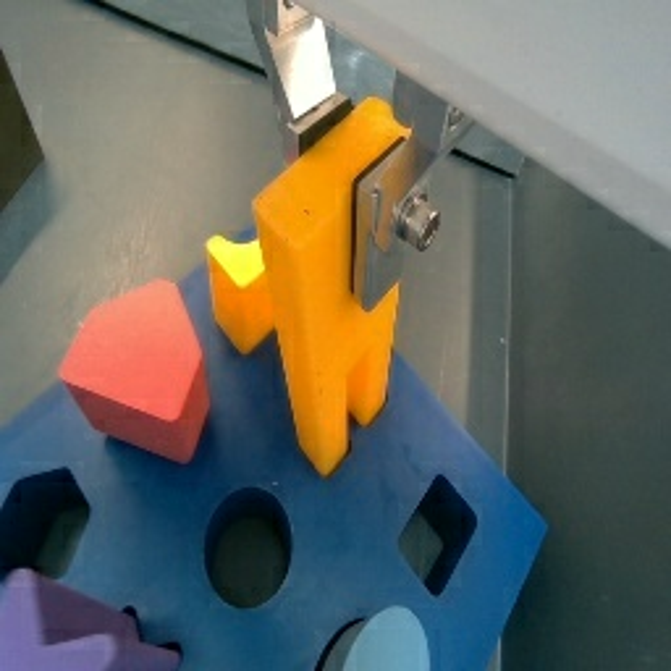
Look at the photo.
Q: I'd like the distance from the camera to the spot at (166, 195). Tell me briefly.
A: Approximately 346 millimeters.
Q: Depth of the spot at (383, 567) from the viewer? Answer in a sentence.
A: I'd say 209 millimeters.
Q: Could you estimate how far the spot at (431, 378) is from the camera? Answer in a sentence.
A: The camera is 319 millimeters from the spot at (431, 378).
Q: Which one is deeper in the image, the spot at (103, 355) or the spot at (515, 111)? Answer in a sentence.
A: I think the spot at (103, 355).
